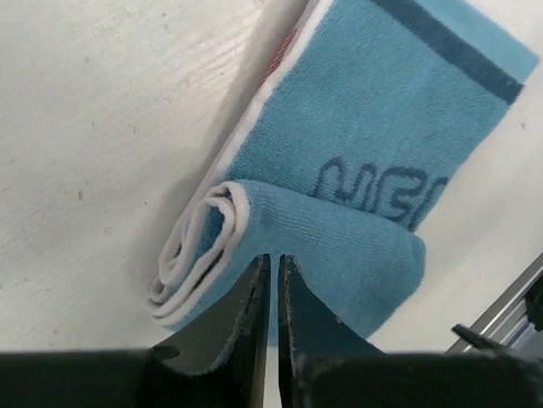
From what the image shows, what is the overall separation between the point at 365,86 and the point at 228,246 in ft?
0.299

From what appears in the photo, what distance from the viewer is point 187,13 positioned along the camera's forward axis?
0.155 m

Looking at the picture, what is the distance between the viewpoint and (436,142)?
0.686 ft

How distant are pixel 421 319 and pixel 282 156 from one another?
8.42 inches

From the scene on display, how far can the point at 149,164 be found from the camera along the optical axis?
17.2cm

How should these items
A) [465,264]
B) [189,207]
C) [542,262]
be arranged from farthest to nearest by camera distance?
[542,262]
[465,264]
[189,207]

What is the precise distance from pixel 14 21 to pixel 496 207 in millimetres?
317

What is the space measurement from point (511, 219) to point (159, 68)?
0.304 meters

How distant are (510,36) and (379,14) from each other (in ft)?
0.234

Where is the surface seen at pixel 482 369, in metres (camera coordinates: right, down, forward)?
(0.016, 0.013, 0.032)

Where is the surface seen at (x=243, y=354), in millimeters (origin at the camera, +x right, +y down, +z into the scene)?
(-4, 24, 71)

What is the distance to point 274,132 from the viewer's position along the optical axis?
17.5cm

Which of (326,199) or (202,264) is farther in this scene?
(326,199)

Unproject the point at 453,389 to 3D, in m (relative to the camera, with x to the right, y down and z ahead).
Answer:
(0.014, 0.014, 0.032)

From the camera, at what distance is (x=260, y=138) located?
17.3 centimetres

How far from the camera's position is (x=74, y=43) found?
14.2 centimetres

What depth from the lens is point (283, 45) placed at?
173mm

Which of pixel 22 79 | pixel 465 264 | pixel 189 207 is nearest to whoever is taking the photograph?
pixel 22 79

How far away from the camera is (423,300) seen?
1.042 ft

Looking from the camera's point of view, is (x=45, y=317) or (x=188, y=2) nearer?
(x=188, y=2)

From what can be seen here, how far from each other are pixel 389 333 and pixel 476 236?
100 millimetres

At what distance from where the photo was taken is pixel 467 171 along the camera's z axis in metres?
0.280

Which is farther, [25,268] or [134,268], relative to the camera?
[134,268]
